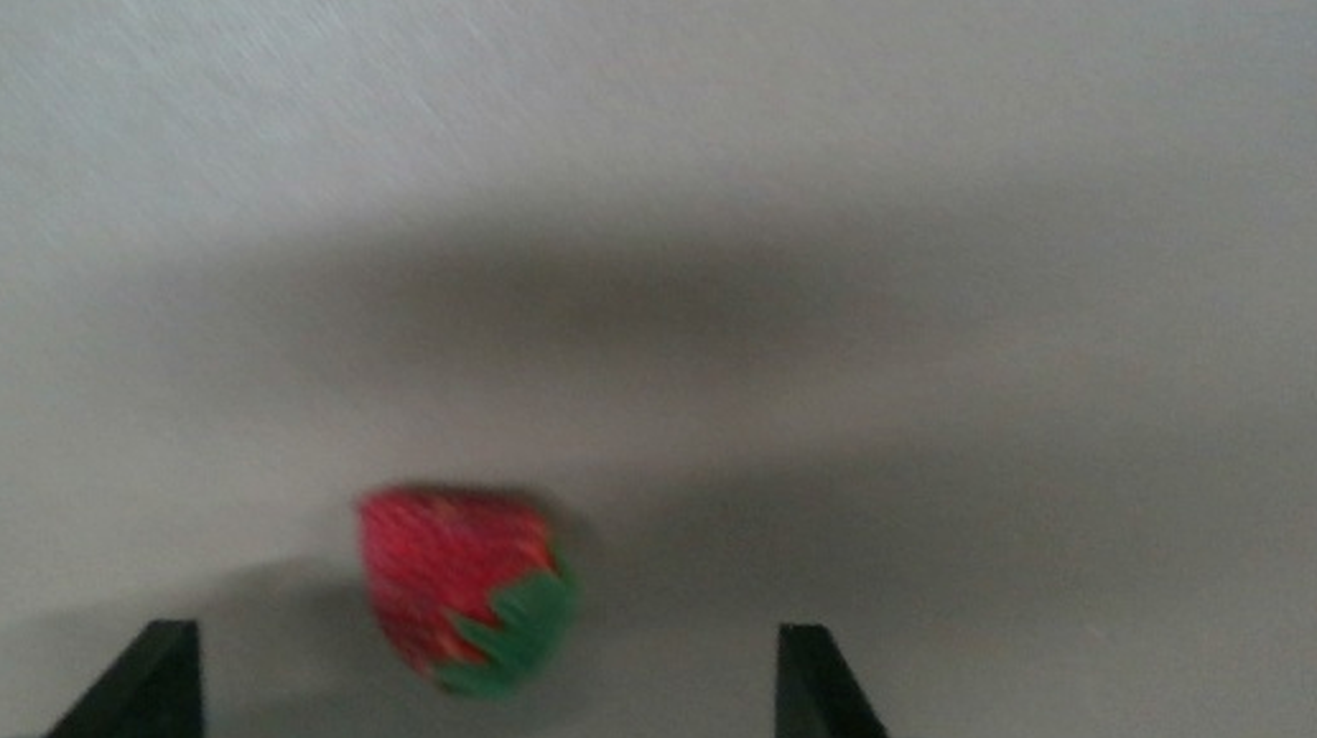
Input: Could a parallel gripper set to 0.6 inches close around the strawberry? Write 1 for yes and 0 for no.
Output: 0
